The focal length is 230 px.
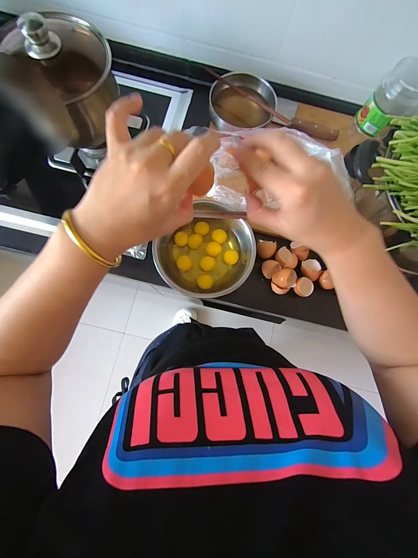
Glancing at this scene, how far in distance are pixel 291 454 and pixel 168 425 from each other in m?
0.094

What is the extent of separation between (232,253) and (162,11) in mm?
623

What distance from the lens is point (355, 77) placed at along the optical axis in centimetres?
55.8

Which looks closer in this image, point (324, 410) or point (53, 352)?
point (324, 410)

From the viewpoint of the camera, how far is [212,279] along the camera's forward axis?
51.5 cm

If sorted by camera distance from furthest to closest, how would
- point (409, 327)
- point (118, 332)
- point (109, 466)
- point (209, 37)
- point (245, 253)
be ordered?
point (118, 332)
point (209, 37)
point (245, 253)
point (409, 327)
point (109, 466)

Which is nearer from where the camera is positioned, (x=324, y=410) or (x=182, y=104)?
(x=324, y=410)

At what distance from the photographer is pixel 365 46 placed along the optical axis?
1.710 feet

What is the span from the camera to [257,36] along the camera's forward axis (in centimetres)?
53.6

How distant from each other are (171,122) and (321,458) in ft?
2.357

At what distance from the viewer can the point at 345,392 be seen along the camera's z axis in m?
0.210

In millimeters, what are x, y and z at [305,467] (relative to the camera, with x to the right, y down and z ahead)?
(67, 132, 159)

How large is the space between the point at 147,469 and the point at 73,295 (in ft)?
0.509

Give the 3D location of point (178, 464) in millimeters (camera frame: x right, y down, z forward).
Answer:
(-21, 128, 157)

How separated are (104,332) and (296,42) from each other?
127.8 cm

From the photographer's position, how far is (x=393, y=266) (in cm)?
23.4

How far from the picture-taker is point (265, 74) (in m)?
0.583

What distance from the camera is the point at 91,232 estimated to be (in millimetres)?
182

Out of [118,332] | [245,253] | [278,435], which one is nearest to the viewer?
[278,435]

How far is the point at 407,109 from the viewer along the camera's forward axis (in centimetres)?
50.6

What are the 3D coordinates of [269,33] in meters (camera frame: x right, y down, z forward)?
(0.139, -0.566, 0.525)

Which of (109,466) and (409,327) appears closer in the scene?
(109,466)

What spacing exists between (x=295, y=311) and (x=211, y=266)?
231 mm
